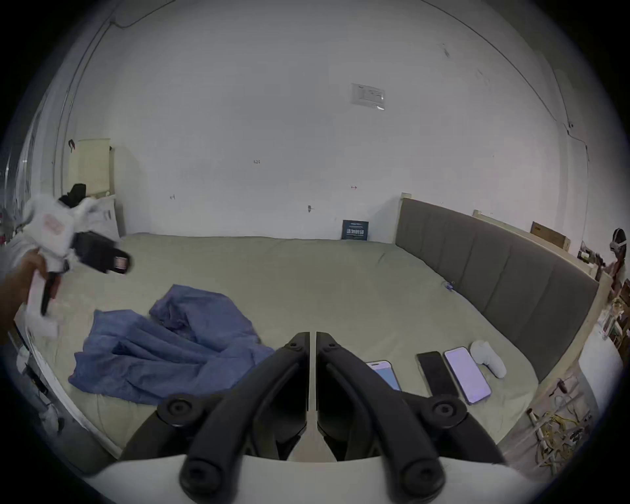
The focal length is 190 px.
So which is further, the spot at (229, 340) or the spot at (388, 155)? The spot at (388, 155).
90 cm — is the spot at (413, 316) closer than that to the camera? Answer yes or no. Yes.
how far away is the spot at (229, 340) from the spot at (443, 156)
(in cm) 160.6 cm.
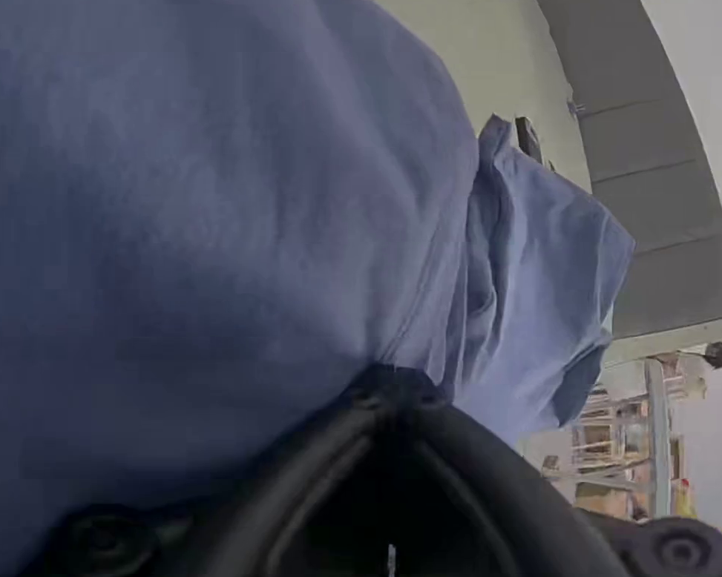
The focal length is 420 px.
So which is further, the spot at (655, 270) or the spot at (673, 43)? The spot at (673, 43).
80 cm — is the spot at (677, 18) closer than that to the camera? Answer yes or no. No.
how far away is the spot at (655, 270) from the spot at (576, 13)
(in cm) 66.2 cm.
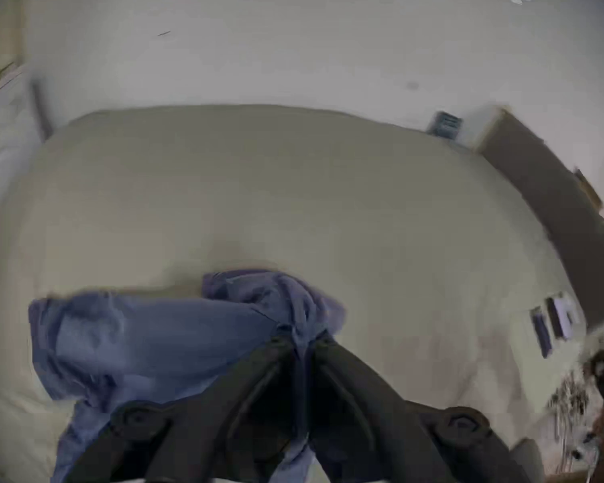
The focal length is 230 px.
So which is further, the spot at (183, 155) or the spot at (454, 189)? The spot at (454, 189).
100 cm — is the spot at (428, 173) closer than that to the camera? Answer yes or no. Yes.
how far away is the spot at (183, 155) from the spot at (428, 310)
(in cm) 62.7 cm.
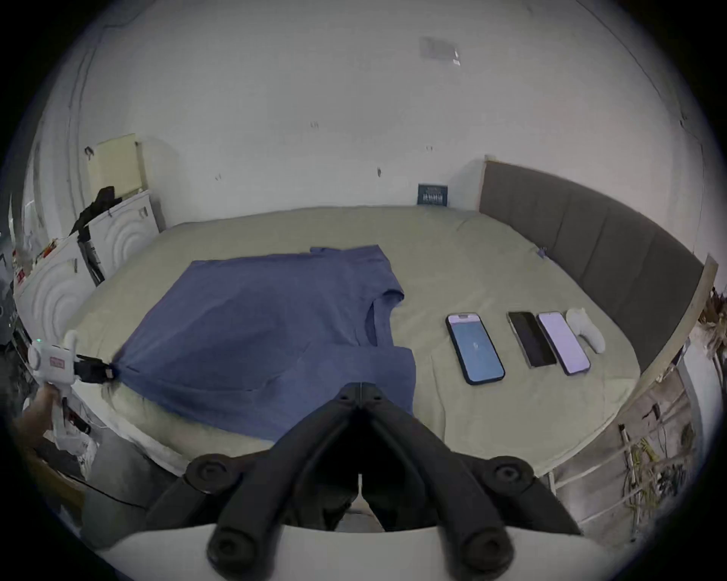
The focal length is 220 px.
So which is further, the spot at (306, 373) or the spot at (397, 101)? The spot at (397, 101).
20 cm — is the spot at (437, 394) closer than that to the camera? Answer yes or no. No.
how far away is the spot at (392, 139) from the spot at (437, 394)
(in cm) 115.5 cm.
